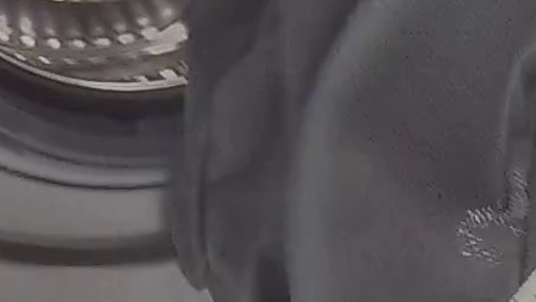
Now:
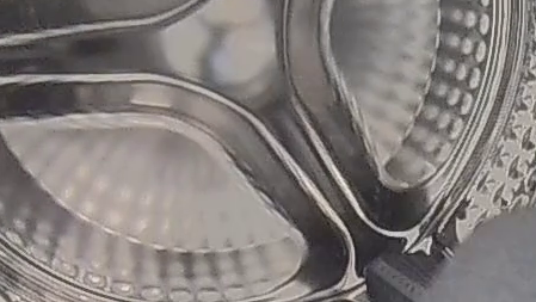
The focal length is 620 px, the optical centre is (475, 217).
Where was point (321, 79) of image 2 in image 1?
out of view
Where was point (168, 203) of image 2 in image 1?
out of view
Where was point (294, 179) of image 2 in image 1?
out of view
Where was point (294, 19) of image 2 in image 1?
out of view
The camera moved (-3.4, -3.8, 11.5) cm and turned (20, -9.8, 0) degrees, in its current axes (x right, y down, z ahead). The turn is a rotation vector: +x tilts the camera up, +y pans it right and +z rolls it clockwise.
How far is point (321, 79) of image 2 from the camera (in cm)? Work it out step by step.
Match in image 1: out of view, so can't triangulate
Depth ≈ 47.9 cm
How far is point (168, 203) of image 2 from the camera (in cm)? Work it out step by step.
Match in image 1: out of view, so can't triangulate
Depth ≈ 46.3 cm
